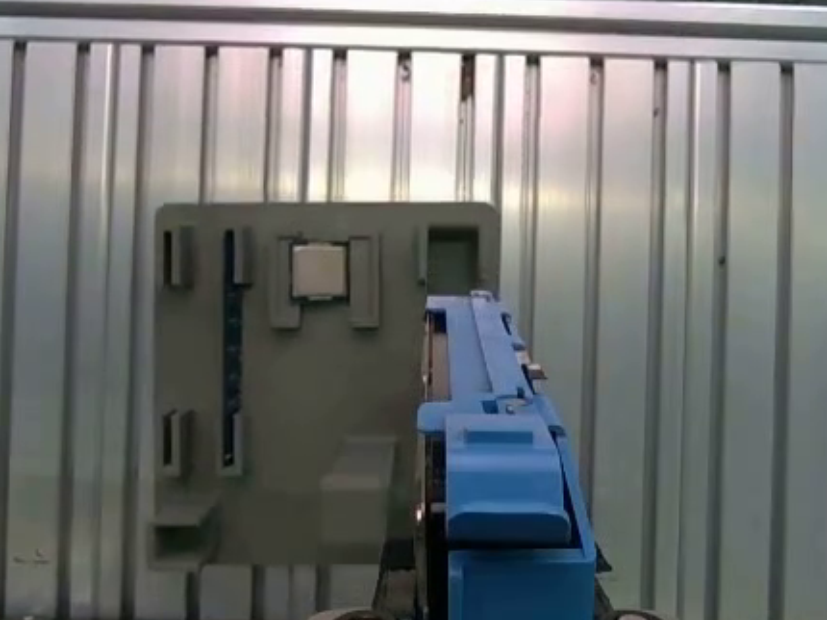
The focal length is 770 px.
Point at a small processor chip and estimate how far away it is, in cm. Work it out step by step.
Position in the image: (320, 268)
Edge pixels: (319, 243), (319, 301)
Size in the image = 301 - 243 = 58 px
Real size ≈ 3.4 cm
Depth = focal length · real size / size in the image = 770 · 3.4 / 58 = 45.1 cm
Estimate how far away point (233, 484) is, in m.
0.459
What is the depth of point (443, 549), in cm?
12.2
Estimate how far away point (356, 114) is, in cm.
47.4
